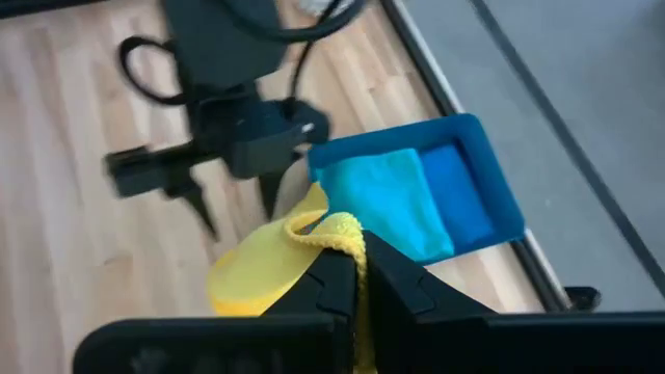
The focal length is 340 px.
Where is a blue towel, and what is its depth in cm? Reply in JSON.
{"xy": [455, 191], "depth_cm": 47.8}
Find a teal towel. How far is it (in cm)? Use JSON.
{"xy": [384, 203], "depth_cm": 44.5}
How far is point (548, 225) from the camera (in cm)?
143.3
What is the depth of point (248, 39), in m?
0.179
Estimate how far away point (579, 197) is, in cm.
149.8
